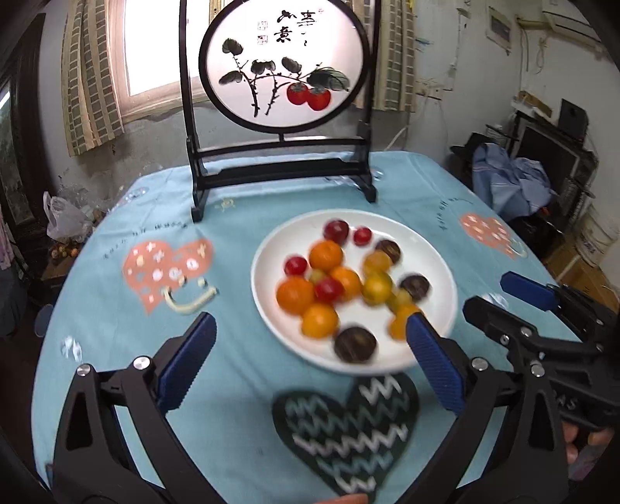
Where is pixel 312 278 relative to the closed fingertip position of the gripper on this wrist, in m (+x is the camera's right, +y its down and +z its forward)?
(0.003, 0.002, 0.134)

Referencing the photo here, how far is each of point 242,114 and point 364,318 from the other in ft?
1.290

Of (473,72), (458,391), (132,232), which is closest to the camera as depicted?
(458,391)

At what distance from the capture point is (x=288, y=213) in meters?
0.414

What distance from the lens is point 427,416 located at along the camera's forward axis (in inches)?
6.77

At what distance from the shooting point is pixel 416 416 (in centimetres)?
17.4

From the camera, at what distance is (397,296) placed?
25.2 centimetres

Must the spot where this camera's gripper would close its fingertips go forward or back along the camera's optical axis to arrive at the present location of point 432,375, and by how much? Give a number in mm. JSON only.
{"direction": "back", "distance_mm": 51}

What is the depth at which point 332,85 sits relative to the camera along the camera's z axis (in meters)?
0.346

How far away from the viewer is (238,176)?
1.452ft

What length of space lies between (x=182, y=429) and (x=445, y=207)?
55.3 centimetres

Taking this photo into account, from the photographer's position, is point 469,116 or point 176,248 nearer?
point 176,248

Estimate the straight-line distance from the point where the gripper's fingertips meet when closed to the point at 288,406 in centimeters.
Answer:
13.0

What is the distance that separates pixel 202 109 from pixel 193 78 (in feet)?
0.540

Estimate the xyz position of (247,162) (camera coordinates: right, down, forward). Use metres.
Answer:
(-0.158, -0.210, 0.559)

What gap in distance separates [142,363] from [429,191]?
1.823 feet

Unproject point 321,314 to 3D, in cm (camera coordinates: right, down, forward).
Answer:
(1.1, 6.6, 22.5)

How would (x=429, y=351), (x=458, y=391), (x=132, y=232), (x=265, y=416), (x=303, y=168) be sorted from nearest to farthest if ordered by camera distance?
1. (x=458, y=391)
2. (x=429, y=351)
3. (x=265, y=416)
4. (x=132, y=232)
5. (x=303, y=168)

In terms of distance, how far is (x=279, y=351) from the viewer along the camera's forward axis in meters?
0.230

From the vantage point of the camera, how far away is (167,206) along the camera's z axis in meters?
0.431

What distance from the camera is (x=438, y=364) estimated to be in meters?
0.075

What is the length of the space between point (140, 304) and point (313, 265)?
23.8 centimetres

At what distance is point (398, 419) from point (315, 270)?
0.622 feet

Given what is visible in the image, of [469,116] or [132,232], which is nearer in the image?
[132,232]

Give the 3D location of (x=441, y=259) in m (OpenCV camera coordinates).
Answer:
(0.184, 0.020, 0.297)

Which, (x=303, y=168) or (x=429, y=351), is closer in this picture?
(x=429, y=351)

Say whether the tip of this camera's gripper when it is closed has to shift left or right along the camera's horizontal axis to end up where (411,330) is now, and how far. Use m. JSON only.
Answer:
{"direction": "right", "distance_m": 0.050}
